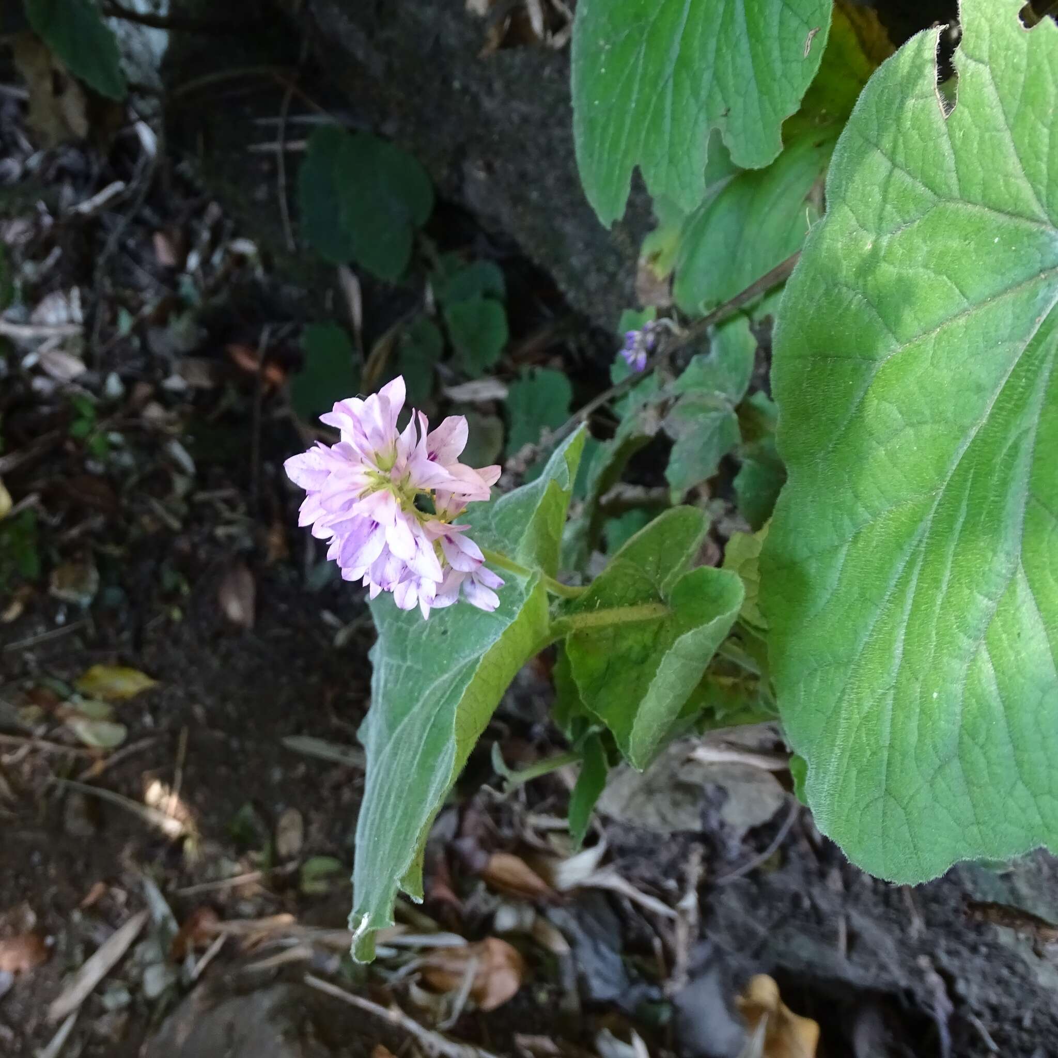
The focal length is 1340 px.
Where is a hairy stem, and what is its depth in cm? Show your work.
Pixel: (523, 571)
Endpoints: (481, 551), (582, 593)
Size in pixels = √((582 − 481)² + (593 − 551)²) = 109 px
True size ≈ 3.1 cm
Depth = focal length × true size ÷ size in pixels = 1340 × 3.1 ÷ 109 = 38.1 cm
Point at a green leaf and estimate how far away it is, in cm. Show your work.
Pixel: (448, 688)
Endpoints: (355, 954), (575, 434)
Size in pixels = √((575 − 355)² + (954 − 434)²) = 565 px
True size ≈ 17.0 cm
Depth = focal length × true size ÷ size in pixels = 1340 × 17.0 ÷ 565 = 40.3 cm
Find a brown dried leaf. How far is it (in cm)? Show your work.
Pixel: (50, 93)
Endpoints: (24, 33), (70, 139)
Size in pixels = √((70 − 24)² + (139 − 33)²) = 116 px
True size ≈ 6.7 cm
Depth = focal length × true size ÷ size in pixels = 1340 × 6.7 ÷ 116 = 77.4 cm
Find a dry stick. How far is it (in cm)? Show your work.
Pixel: (682, 342)
Endpoints: (551, 439), (799, 255)
Size in pixels = √((799 − 551)² + (439 − 255)²) = 309 px
True size ≈ 11.5 cm
Depth = focal length × true size ÷ size in pixels = 1340 × 11.5 ÷ 309 = 49.9 cm
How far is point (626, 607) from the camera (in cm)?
40.9
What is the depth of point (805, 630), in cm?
37.8
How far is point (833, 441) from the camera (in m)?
0.370
